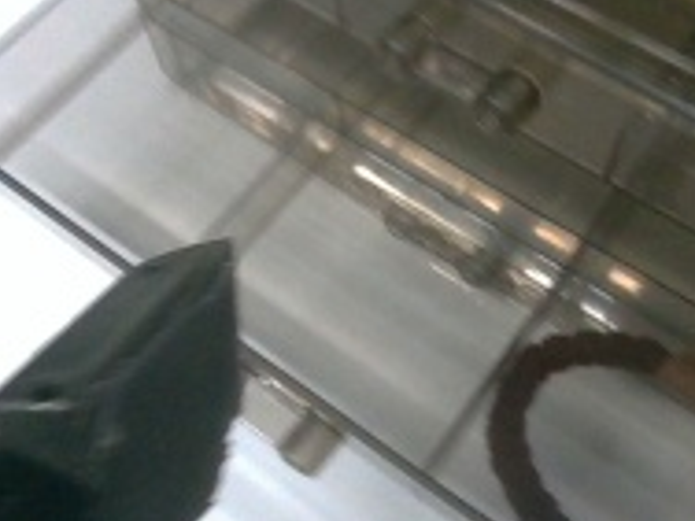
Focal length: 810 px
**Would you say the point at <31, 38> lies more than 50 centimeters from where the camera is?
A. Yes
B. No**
B

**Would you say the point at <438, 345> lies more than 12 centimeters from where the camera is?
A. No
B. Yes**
B

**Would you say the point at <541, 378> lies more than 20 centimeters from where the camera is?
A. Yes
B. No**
B

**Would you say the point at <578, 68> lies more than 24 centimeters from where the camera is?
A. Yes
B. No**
B

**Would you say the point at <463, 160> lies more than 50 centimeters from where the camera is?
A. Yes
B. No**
B

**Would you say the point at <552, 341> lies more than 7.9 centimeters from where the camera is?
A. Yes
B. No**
A

